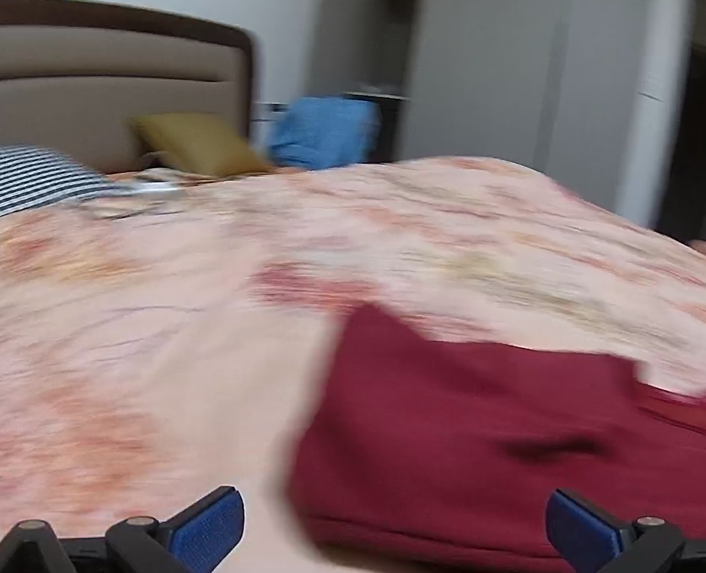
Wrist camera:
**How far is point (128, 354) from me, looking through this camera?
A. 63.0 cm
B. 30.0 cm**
B

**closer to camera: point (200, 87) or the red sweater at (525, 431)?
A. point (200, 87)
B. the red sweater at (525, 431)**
B

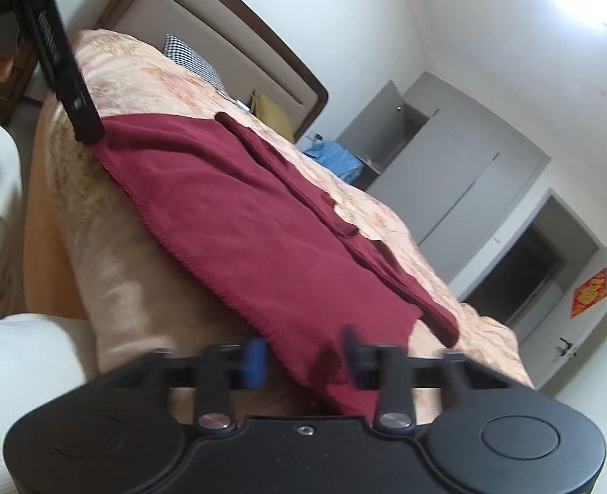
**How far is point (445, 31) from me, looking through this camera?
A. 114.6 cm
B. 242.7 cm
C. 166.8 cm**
B

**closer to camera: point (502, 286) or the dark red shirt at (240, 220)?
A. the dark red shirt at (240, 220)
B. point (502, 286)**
A

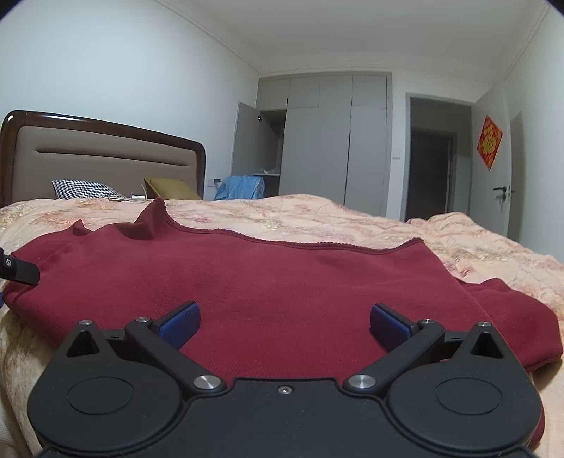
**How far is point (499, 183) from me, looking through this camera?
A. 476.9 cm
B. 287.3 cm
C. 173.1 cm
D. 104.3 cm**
C

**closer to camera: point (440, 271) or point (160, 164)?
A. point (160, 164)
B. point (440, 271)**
B

